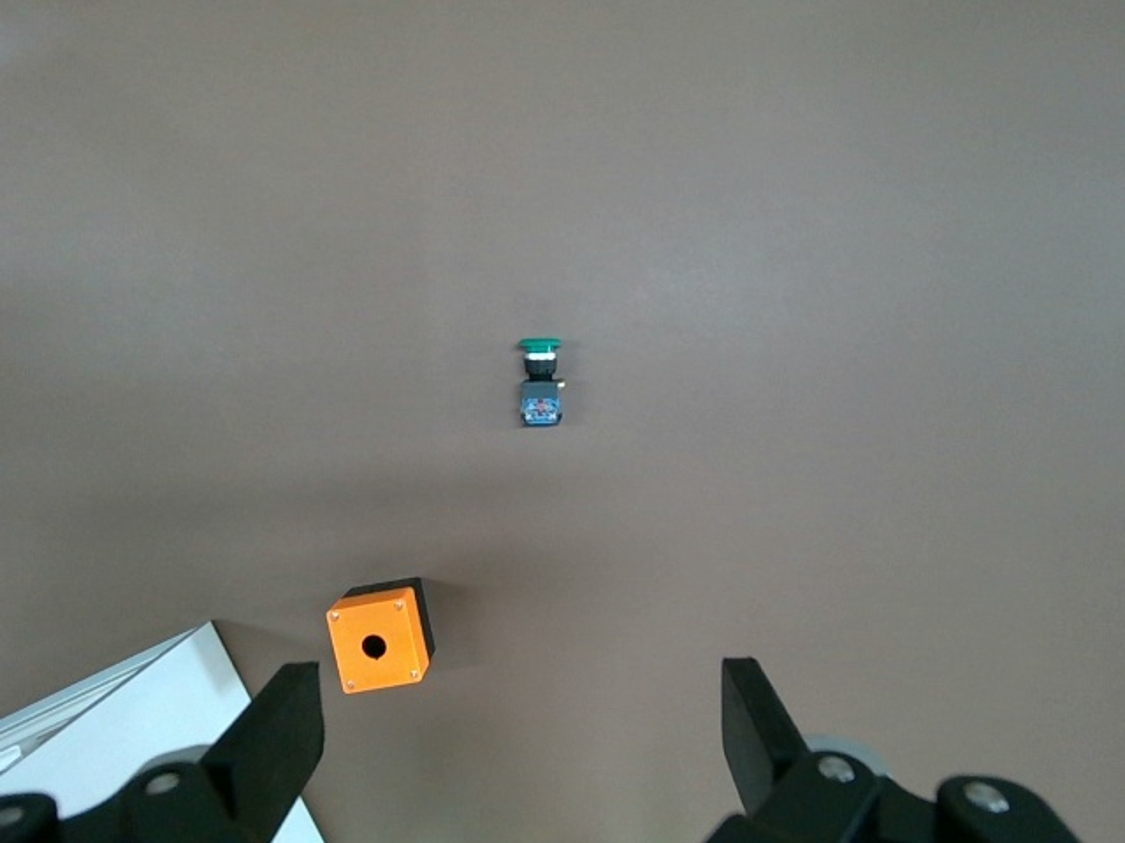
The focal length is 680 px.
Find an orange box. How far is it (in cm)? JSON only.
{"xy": [380, 631], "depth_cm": 59.8}
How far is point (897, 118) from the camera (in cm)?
60.6
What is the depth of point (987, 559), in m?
0.645
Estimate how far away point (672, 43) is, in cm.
60.3
